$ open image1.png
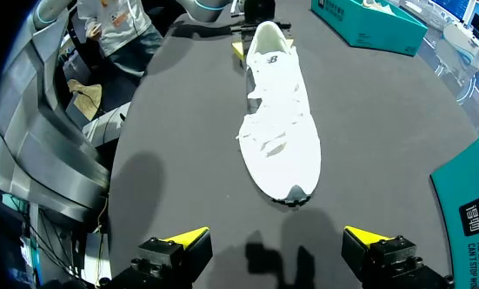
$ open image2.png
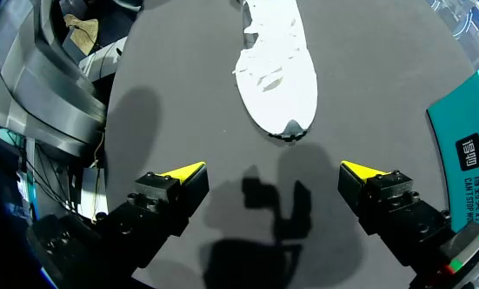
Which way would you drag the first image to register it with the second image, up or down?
up
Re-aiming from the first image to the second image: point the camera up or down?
down
